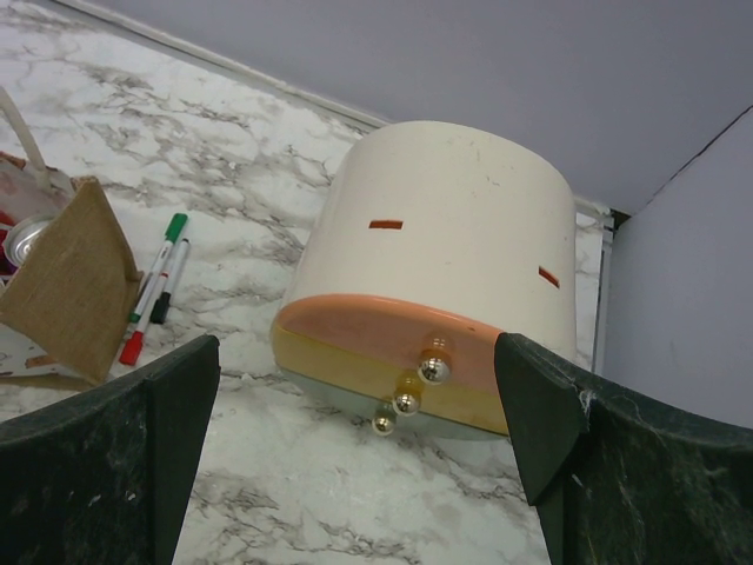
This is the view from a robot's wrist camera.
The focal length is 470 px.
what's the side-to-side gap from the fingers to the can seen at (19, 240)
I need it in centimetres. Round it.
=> 29 centimeters to the left.
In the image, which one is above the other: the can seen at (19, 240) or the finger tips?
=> The can seen at (19, 240).
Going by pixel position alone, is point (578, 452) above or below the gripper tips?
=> Below.
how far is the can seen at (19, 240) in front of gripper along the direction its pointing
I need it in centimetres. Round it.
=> 19 centimeters.
